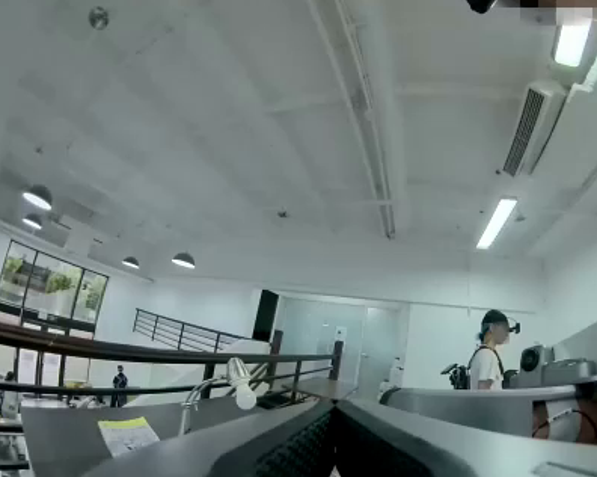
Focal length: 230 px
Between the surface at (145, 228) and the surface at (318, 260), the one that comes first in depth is the surface at (318, 260).
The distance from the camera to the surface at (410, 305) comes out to 367 centimetres.
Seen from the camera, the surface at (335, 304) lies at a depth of 574 centimetres.
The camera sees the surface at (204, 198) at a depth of 474 centimetres.
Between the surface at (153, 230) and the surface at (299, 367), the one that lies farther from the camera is the surface at (153, 230).
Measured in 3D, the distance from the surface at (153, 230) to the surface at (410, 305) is 662 centimetres.
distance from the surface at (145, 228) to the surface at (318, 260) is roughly 483 centimetres
